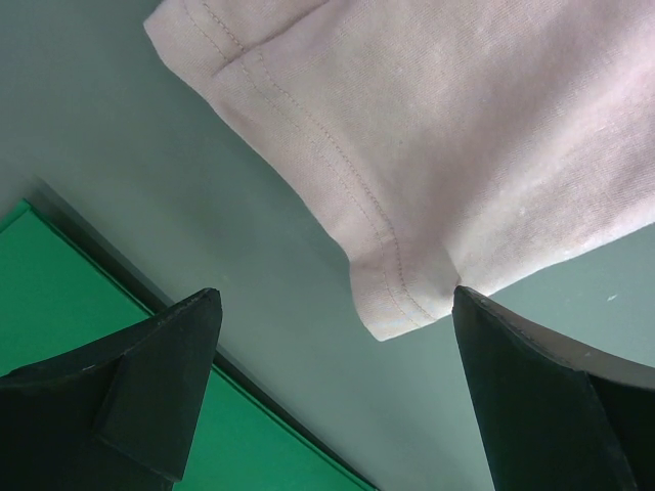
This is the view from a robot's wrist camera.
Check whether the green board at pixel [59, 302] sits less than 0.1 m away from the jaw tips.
No
